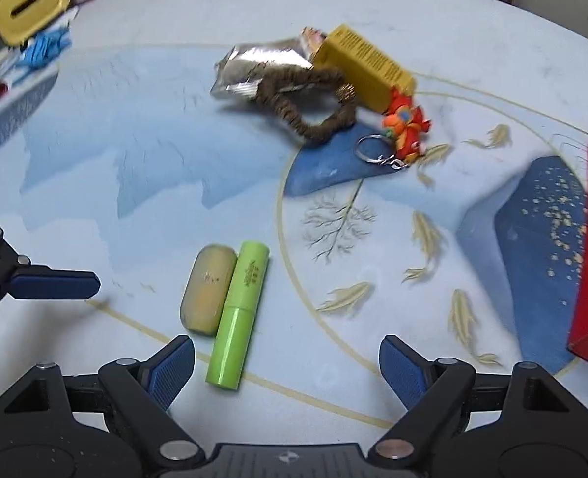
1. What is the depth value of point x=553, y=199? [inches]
8.8
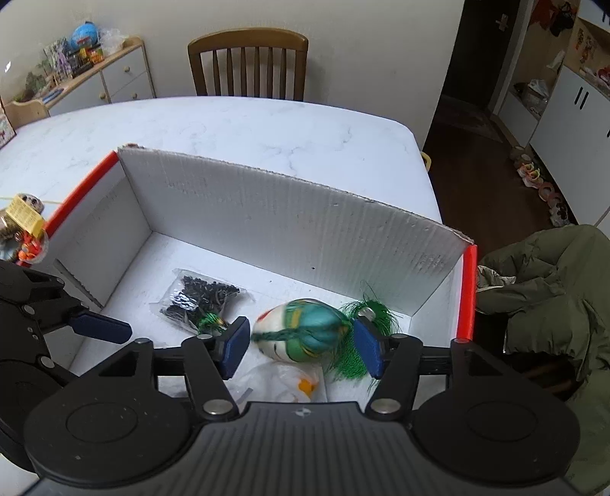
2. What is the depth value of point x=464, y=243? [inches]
5.8
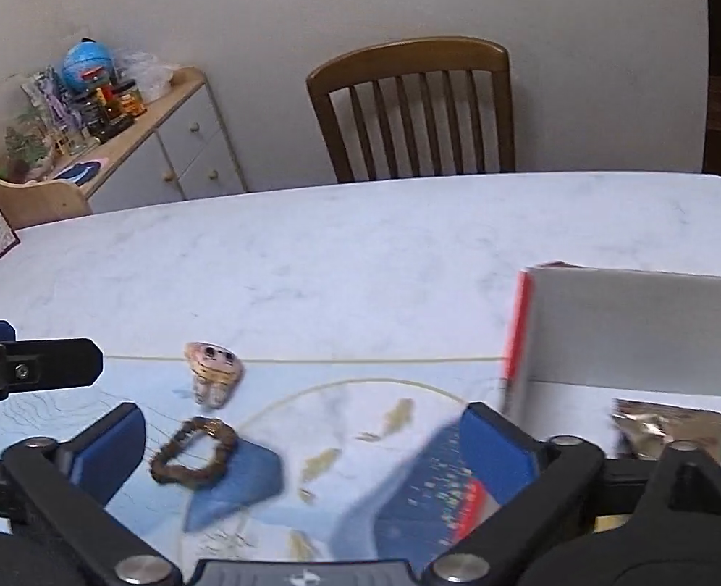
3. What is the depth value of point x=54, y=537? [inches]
2.4
